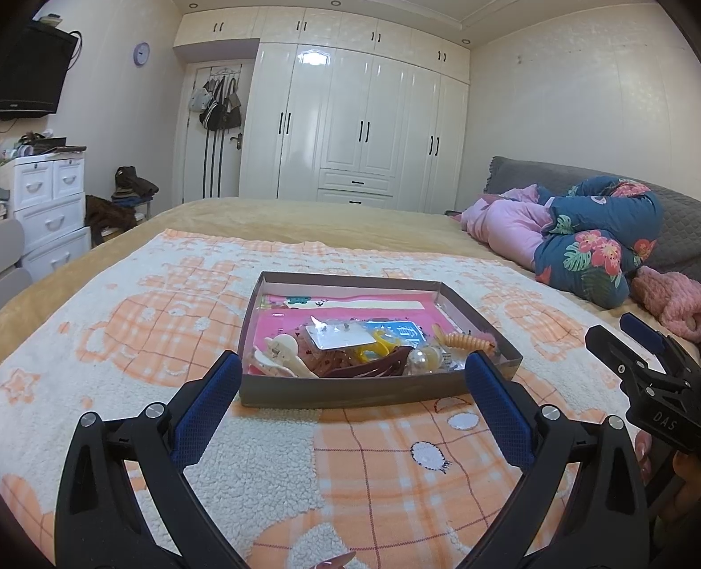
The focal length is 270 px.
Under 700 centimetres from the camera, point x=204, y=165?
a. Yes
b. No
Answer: a
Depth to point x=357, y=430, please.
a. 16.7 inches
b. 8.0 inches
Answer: b
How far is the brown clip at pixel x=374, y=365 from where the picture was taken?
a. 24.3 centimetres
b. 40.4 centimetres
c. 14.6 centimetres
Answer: a
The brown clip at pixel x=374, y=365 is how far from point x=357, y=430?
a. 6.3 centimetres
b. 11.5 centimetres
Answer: a
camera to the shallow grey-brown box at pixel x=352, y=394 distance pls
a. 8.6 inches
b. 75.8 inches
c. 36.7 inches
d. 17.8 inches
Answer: a
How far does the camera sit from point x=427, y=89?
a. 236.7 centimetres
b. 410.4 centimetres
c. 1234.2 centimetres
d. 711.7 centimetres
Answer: a
